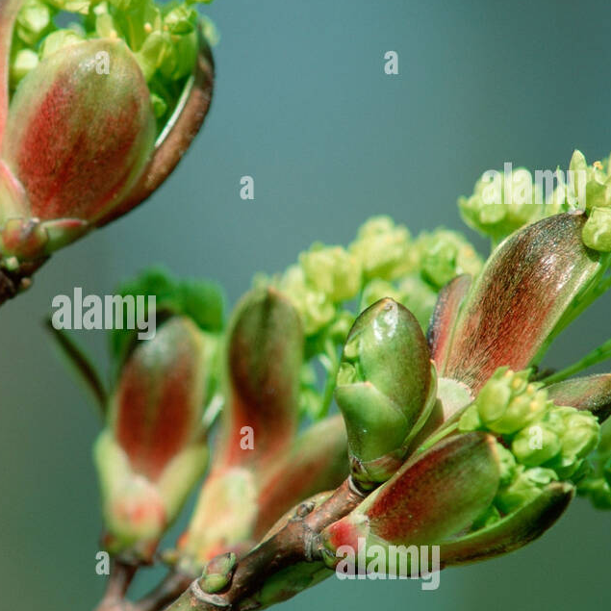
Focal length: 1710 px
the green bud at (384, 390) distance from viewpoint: 13cm
